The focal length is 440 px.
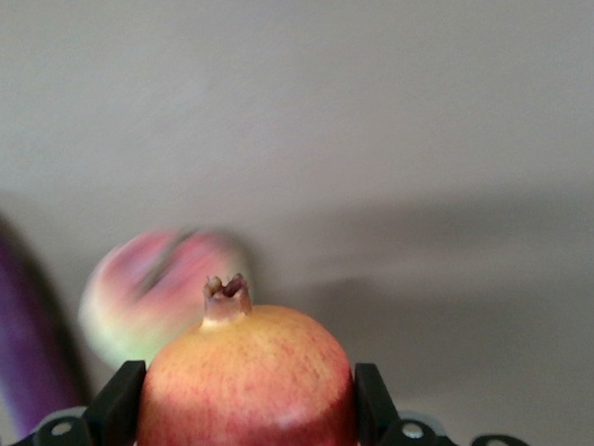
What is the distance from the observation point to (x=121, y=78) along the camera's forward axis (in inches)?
10.09

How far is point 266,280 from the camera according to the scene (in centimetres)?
26.6

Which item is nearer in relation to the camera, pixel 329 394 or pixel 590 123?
pixel 329 394

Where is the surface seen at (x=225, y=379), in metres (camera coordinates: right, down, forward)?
(-0.021, 0.045, 0.125)

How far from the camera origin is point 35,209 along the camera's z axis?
27.2 cm

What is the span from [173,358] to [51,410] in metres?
0.19

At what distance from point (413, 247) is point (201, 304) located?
4.89 inches

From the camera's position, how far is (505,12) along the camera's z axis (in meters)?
0.23

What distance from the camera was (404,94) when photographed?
245mm

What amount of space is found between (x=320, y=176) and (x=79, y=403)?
0.715 ft

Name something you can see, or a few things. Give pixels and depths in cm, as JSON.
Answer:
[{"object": "pomegranate", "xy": [247, 399], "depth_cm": 12.2}]

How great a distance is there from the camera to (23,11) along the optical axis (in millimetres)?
255

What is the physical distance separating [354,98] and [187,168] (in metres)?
0.11

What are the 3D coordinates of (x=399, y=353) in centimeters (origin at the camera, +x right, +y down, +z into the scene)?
(6.2, 7.9, 26.5)

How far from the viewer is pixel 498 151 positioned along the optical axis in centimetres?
24.5

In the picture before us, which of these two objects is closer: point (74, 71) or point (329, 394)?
point (329, 394)

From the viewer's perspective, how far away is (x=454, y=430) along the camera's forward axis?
269mm
